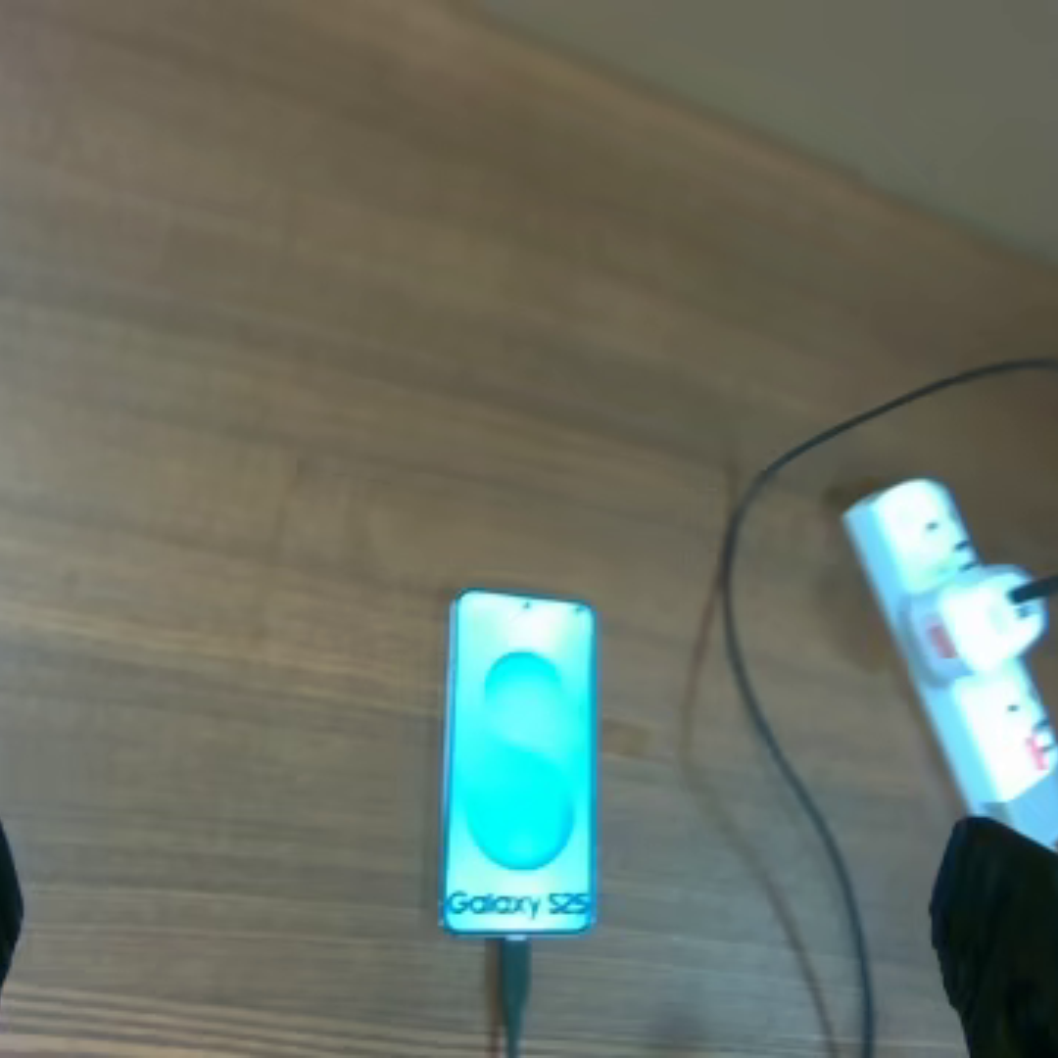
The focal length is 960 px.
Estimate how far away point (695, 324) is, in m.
0.542
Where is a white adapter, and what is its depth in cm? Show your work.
Position in the image: (965, 633)
Edges: (918, 688), (1036, 637)
Size in the image = sqrt((1036 - 918)^2 + (688 - 637)^2) = 129 px
Real size ≈ 6.6 cm
Depth = focal length * real size / size in the image = 960 * 6.6 / 129 = 49.1 cm
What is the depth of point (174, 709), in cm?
38.0
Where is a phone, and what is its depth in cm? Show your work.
Position in the image: (521, 665)
Edges: (518, 595), (518, 933)
Size in the image = 933 - 595 = 338 px
Real size ≈ 14.6 cm
Depth = focal length * real size / size in the image = 960 * 14.6 / 338 = 41.5 cm
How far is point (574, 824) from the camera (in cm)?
42.2
